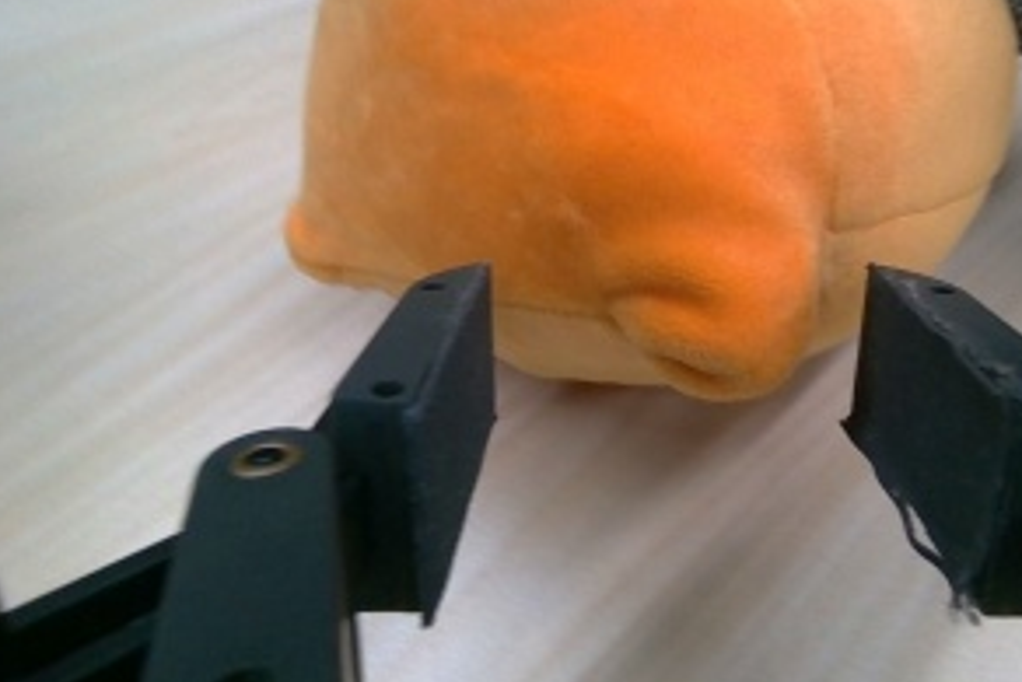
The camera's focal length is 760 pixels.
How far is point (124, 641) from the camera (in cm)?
6.1
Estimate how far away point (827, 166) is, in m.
0.119
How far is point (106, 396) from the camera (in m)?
0.171
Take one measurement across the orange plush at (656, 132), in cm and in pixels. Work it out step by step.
Physical span ≈ 12.9 cm
Edge pixels: (306, 132), (1006, 132)
Apparent span = 1006 − 306 = 700 px
